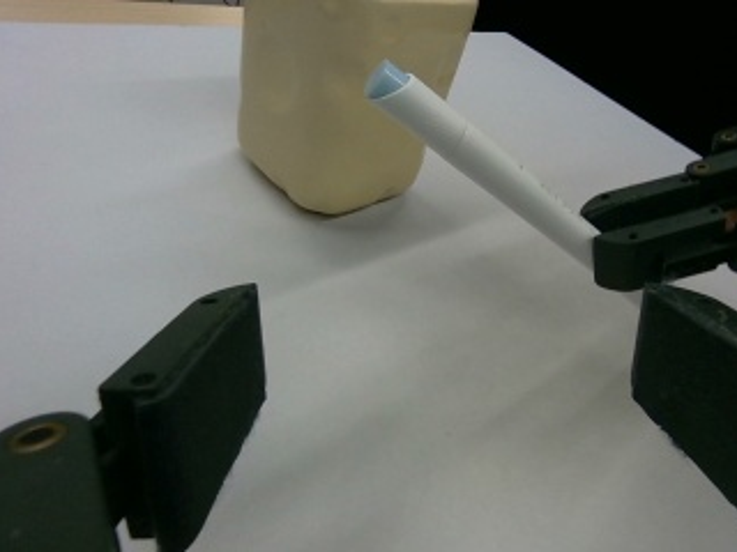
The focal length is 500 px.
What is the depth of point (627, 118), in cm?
51.8
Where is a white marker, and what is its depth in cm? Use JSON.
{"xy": [397, 93], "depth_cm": 13.1}
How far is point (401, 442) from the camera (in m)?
0.185
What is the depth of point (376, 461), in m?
0.177
